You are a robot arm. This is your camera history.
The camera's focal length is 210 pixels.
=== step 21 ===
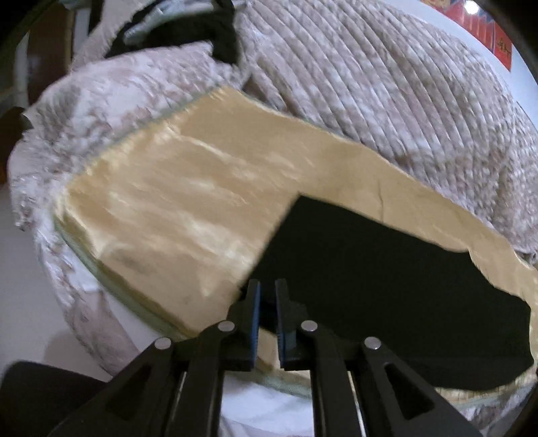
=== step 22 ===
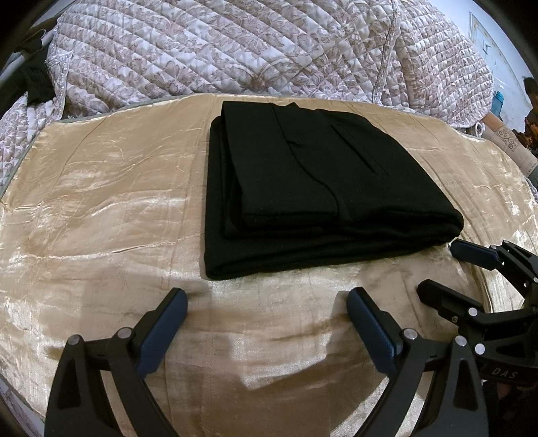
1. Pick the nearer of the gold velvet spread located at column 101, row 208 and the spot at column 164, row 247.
spot at column 164, row 247
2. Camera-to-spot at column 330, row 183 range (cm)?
12.0
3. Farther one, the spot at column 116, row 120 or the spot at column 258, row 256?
spot at column 116, row 120
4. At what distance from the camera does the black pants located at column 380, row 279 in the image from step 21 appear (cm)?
16.0
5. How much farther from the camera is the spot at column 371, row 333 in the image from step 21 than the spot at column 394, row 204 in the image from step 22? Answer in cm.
2.2
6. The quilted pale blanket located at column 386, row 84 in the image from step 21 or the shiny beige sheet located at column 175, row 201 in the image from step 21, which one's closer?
shiny beige sheet
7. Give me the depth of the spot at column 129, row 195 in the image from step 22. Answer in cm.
15.2
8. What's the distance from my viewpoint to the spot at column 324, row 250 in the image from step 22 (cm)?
11.3
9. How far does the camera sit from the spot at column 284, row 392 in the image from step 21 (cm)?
11.1
